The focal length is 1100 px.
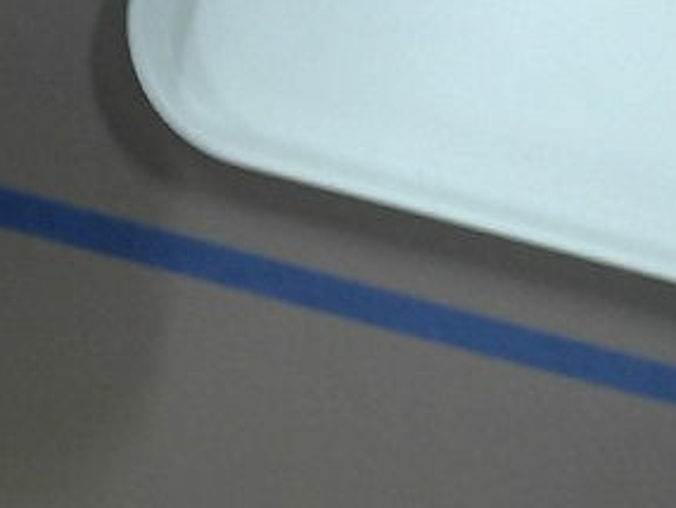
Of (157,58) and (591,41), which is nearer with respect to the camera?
(157,58)

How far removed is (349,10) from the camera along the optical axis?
28.4 cm

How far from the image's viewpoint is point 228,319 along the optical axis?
27.6 centimetres

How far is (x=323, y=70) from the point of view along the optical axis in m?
0.281

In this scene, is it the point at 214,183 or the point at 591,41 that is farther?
the point at 591,41

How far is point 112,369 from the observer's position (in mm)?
269

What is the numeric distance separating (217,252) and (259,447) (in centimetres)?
5.0

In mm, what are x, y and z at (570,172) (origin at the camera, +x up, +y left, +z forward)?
(20, -59, 294)

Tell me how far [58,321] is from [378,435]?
0.086 metres

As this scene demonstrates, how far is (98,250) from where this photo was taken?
0.270m

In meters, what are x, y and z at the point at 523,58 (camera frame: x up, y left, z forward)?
(0.049, -0.046, 0.293)

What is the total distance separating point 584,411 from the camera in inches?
11.61

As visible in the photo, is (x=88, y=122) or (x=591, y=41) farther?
(x=591, y=41)

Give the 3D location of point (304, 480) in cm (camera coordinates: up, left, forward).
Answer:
(-5.8, 0.8, 27.8)

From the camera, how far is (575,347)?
11.61 inches

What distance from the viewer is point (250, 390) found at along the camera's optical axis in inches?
10.88

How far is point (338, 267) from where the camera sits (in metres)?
0.282

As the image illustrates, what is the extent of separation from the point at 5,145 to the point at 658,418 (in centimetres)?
18.2

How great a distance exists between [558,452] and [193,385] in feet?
0.319

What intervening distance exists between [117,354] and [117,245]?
1.07 inches

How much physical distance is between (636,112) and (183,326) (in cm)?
12.8
